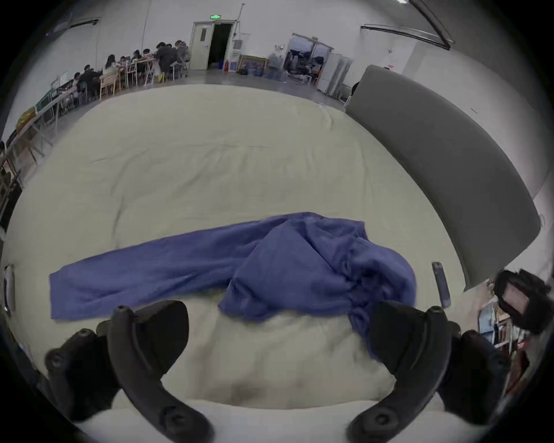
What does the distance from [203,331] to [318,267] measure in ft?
0.574

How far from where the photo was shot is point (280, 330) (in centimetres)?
18.1

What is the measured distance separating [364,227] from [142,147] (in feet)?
1.900

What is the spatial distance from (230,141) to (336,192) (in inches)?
11.85

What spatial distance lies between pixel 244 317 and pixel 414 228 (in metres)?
0.533

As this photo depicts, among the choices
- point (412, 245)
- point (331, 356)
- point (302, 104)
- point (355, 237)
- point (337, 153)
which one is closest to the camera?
point (331, 356)

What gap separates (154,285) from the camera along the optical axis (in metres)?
0.165

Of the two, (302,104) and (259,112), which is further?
(302,104)

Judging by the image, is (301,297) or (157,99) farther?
(157,99)

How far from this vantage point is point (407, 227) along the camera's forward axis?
0.391 meters

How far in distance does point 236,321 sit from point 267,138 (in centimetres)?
45.9

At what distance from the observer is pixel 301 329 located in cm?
18.7

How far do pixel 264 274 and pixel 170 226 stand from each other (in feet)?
0.531

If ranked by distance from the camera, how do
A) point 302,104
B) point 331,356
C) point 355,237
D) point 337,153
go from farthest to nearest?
point 302,104
point 337,153
point 355,237
point 331,356

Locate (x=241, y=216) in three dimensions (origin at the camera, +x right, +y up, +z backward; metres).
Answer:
(-0.059, 0.009, -0.268)

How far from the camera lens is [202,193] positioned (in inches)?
10.74

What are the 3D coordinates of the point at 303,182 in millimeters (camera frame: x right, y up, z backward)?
(59, 88, -361)

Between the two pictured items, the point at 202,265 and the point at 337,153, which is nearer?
the point at 202,265

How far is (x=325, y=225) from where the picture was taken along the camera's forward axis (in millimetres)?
287

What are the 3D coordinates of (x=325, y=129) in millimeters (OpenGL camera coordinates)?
(211, 406, -629)

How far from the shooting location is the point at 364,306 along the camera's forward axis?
211 millimetres

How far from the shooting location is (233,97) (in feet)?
2.091

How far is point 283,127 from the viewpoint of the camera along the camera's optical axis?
1.711ft
